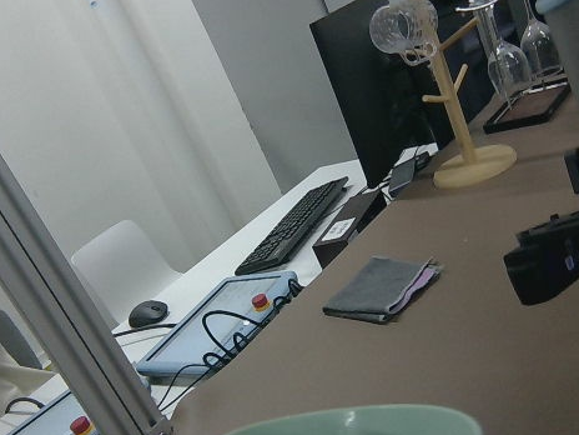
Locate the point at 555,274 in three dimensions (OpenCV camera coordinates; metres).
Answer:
(0.162, 0.034, 0.346)

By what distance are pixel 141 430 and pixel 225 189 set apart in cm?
218.3

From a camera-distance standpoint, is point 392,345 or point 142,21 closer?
point 392,345

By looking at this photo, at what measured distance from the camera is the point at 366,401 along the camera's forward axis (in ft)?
1.921

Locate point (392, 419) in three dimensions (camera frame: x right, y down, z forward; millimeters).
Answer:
(30, 59, 169)

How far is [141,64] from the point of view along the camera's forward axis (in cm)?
268.4

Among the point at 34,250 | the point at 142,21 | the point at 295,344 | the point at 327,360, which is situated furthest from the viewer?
the point at 142,21

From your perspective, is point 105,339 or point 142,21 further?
point 142,21

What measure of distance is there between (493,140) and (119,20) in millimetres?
2045

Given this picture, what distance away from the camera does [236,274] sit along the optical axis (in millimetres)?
1363

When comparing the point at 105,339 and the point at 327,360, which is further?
the point at 327,360

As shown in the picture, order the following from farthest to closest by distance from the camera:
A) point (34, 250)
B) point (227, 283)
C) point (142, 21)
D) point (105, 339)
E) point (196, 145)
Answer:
point (196, 145) → point (142, 21) → point (227, 283) → point (105, 339) → point (34, 250)

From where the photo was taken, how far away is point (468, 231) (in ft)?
2.733

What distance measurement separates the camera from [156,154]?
2.834 metres

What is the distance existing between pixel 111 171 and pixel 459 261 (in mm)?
2352

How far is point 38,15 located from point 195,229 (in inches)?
46.89

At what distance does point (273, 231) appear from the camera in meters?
1.495

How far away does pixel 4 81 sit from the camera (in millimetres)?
2559

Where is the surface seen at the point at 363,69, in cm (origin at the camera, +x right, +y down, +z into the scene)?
(14.6, -28.9, 114.0)

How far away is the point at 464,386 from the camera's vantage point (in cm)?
54.3

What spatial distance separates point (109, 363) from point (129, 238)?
186.3 centimetres

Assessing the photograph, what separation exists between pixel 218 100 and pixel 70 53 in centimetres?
76.7

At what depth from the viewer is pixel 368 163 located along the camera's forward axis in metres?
1.078
